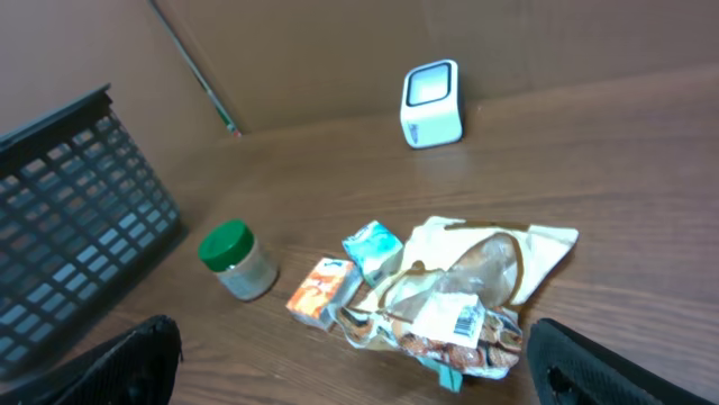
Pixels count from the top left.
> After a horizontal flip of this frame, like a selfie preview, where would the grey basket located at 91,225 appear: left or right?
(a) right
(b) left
(a) right
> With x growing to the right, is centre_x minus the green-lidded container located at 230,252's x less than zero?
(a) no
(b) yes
(a) no
